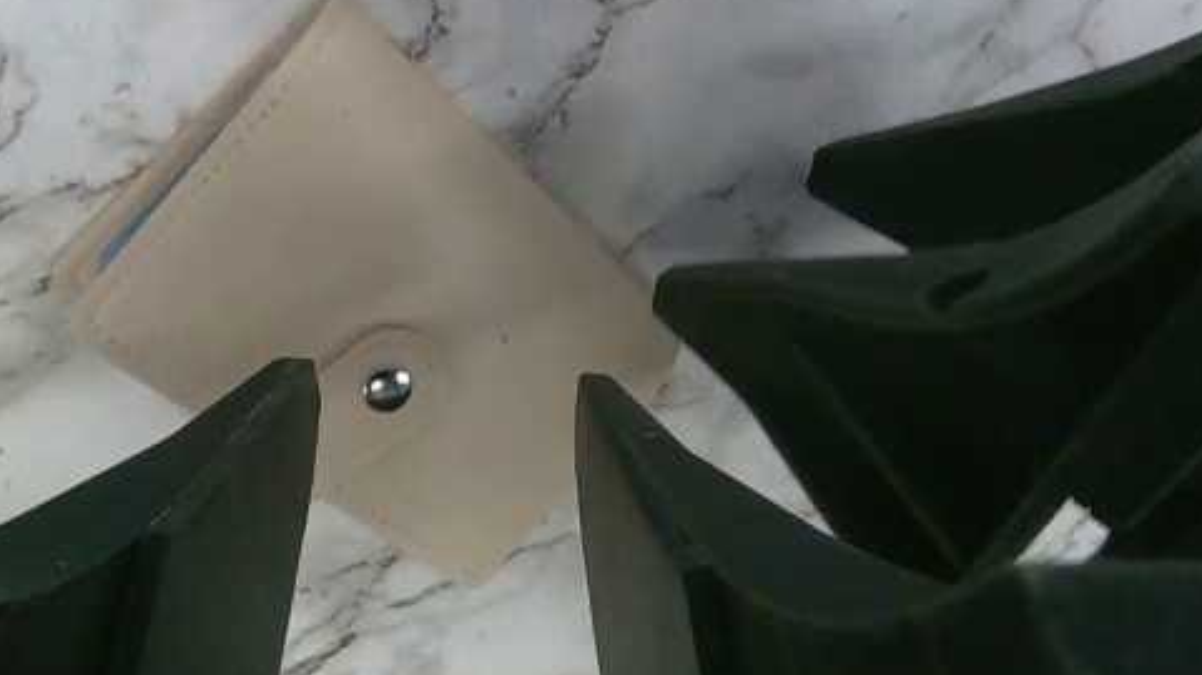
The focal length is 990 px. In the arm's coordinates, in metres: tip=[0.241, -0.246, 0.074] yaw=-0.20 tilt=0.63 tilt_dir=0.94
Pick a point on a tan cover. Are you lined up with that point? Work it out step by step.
Tan cover: pixel (352, 227)
Where the gripper would land, going straight down: (382, 313)
Error right in the image ≈ -0.005 m
Error up in the image ≈ 0.017 m
Image right, in the arm's axes = (cos(yaw), sin(yaw)) = (cos(-0.20), sin(-0.20)) = (0.980, -0.199)
Image up, in the arm's axes = (-sin(yaw), cos(yaw)) = (0.199, 0.980)
Move = error right × image right + error up × image up = -0.005 × (0.980, -0.199) + 0.017 × (0.199, 0.980) = (-0.002, 0.018) m
Target = tip + move = (0.241, -0.246) + (-0.002, 0.018) = (0.239, -0.228) m
Distance to move = √((-0.002)² + 0.018²) = 0.018 m
Lined up (within 0.02 m)? 0.018 < 0.02, so yes
